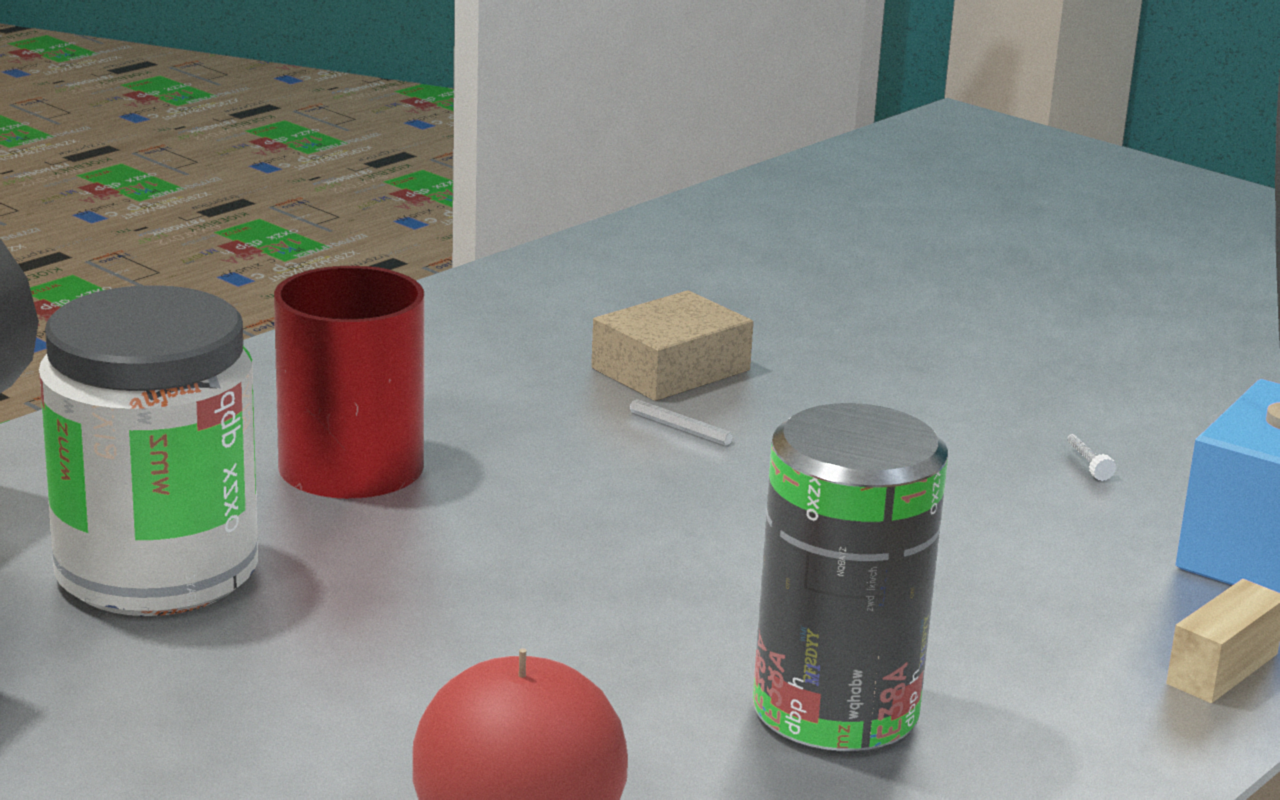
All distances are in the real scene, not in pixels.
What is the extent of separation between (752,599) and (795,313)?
12.87 inches

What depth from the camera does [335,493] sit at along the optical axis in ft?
3.492

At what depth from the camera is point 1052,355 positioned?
125.3 cm

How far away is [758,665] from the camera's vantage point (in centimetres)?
90.0

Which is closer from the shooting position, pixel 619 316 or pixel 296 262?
pixel 619 316

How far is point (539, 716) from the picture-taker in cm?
78.4

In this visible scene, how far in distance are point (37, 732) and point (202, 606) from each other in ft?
0.355

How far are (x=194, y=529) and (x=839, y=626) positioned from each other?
10.70 inches

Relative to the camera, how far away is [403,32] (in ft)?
15.572

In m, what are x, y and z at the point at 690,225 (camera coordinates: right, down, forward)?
(0.031, -0.107, 1.413)

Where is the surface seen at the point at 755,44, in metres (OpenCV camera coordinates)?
(0.149, -0.458, 2.979)

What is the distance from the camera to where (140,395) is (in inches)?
36.13

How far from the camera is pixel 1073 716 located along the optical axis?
0.922 metres

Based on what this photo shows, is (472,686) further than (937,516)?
No

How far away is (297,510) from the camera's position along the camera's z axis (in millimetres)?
1053

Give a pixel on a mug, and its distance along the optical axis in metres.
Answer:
(350, 380), 1.041 metres

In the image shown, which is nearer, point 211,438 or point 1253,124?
point 211,438

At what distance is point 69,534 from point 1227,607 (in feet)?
1.566
